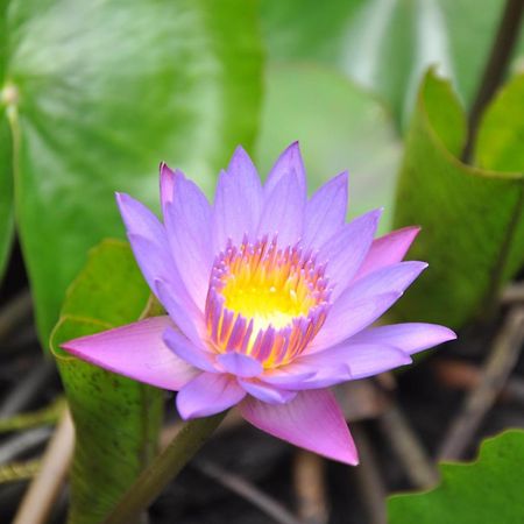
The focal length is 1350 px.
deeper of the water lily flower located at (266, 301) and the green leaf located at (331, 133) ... the green leaf
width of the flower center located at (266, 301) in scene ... 4.0 centimeters
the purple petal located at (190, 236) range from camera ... 42.0 centimeters
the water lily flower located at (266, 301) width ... 9.7 centimeters
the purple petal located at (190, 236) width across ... 1.3 centimeters
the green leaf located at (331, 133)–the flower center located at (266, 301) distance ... 28.1 centimeters
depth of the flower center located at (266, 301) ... 43.6 centimeters
